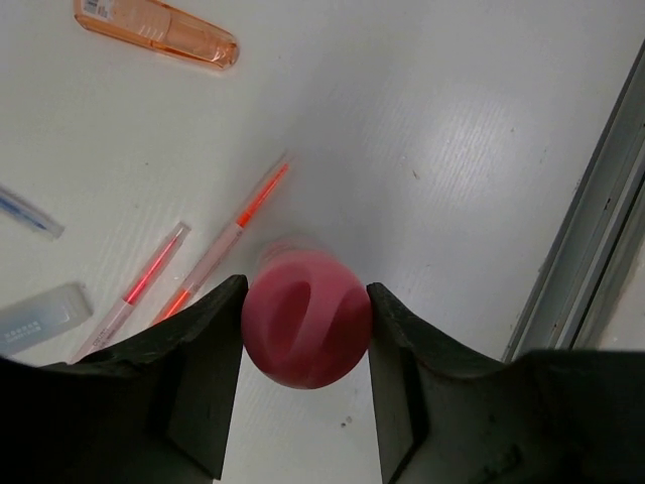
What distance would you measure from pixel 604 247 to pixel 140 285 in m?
0.31

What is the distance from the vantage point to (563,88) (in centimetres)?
26.1

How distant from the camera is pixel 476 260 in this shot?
26.0 cm

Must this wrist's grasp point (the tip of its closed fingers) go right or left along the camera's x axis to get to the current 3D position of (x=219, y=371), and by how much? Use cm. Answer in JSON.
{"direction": "left", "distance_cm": 2.2}

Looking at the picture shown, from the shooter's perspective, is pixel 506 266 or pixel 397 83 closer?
pixel 397 83

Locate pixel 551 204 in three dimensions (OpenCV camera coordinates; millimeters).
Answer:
(155, -28, 266)

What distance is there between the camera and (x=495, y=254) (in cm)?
26.2

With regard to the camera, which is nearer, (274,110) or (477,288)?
(274,110)

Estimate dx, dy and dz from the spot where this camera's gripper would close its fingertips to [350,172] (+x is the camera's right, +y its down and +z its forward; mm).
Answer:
(23, -61, 94)

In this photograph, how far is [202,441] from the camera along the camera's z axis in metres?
0.09

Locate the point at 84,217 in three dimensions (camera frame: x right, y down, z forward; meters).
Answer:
(-0.135, -0.016, 0.221)

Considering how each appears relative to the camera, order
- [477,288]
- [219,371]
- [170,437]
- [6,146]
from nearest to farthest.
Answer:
[170,437]
[219,371]
[6,146]
[477,288]

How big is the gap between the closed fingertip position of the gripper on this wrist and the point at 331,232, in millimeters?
98

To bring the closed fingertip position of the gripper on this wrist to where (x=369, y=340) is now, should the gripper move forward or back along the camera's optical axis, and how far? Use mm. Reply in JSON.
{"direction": "back", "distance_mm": 24}

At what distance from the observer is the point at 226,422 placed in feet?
0.38

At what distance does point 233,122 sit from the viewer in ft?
0.76

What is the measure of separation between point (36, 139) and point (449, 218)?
0.807 ft

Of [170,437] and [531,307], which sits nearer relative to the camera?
[170,437]

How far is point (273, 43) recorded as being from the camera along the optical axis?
0.757ft

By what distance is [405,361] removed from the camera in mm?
78

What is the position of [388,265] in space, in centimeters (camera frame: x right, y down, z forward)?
(4.2, 1.3, 25.1)

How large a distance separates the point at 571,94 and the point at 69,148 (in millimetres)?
315

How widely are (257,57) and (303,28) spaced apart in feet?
0.11

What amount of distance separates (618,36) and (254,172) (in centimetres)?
26.1

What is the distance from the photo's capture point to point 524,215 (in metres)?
0.26

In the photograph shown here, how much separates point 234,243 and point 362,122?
0.11 meters

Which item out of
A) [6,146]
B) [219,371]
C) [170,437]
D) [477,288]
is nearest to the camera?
[170,437]
